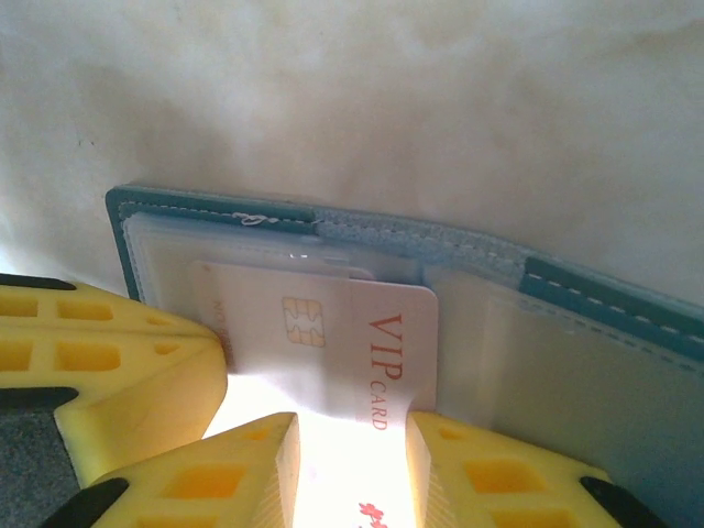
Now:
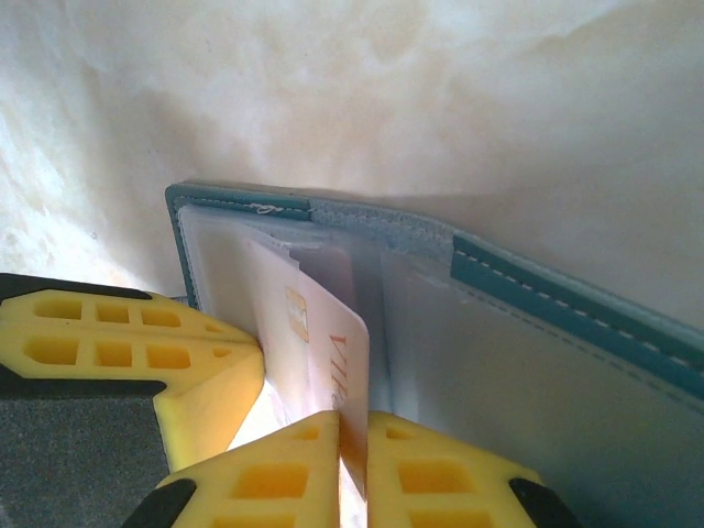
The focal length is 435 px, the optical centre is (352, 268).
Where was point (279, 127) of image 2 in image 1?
[276, 120]
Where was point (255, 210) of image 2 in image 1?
[239, 221]
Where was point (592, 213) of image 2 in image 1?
[670, 232]
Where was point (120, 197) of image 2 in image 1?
[34, 199]
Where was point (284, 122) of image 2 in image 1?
[283, 115]
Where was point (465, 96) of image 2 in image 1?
[534, 95]
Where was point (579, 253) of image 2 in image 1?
[648, 273]
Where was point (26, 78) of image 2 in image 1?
out of view
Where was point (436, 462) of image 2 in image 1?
moved
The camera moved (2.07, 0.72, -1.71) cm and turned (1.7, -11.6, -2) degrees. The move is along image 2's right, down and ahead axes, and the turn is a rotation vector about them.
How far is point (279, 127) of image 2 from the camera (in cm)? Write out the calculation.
Match in image 1: (276, 120)
Lens distortion: small
With the camera's turn undone = (276, 120) rotated by (-1.7, 11.6, 2) degrees = (370, 135)
Parallax in x = 370 − 279 = 91 px
Pixels from centre = 370 − 352 = 18 px
Depth = (focal length × move right − pixels from centre × move ahead) ÷ parallax = (435 × 2.07 − 18 × (-1.71)) ÷ 91 = (900.45 − (-30.78)) ÷ 91 = 931.23 ÷ 91 = 10.2 cm
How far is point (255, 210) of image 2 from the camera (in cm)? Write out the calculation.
Match in image 1: (239, 221)
Lens distortion: small
With the camera's turn undone = (239, 221) rotated by (-1.7, 11.6, 2) degrees = (331, 233)
Parallax in x = 331 − 255 = 76 px
Pixels from centre = 331 − 352 = -21 px
Depth = (focal length × move right − pixels from centre × move ahead) ÷ parallax = (435 × 2.07 − (-21) × (-1.71)) ÷ 76 = (900.45 − 35.91) ÷ 76 = 864.54 ÷ 76 = 11.4 cm
